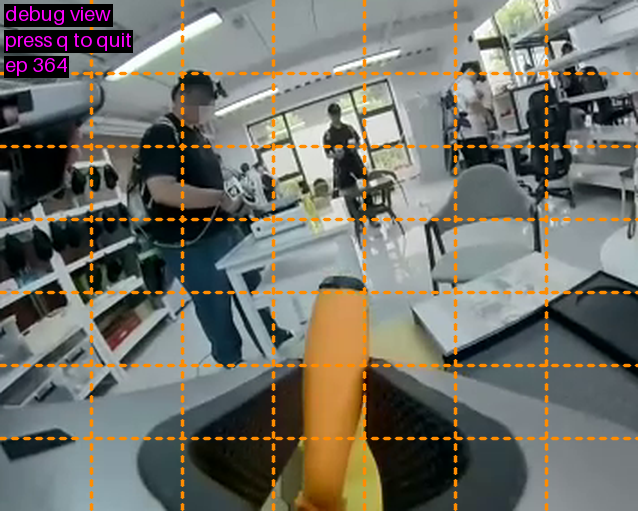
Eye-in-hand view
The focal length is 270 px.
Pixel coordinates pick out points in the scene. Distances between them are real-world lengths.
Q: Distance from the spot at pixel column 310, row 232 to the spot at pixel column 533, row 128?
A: approximately 7.8 feet
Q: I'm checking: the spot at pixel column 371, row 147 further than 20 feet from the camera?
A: nope
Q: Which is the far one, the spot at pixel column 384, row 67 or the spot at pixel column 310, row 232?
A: the spot at pixel column 384, row 67
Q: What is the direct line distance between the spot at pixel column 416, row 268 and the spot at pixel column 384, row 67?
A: approximately 13.0 feet
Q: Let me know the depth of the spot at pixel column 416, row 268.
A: approximately 7.6 feet
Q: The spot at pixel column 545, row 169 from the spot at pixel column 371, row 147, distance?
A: approximately 10.3 feet
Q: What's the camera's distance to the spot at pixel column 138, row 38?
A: approximately 6.4 feet
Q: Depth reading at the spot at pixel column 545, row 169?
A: approximately 6.5 feet
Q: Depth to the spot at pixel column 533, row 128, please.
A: approximately 6.3 feet
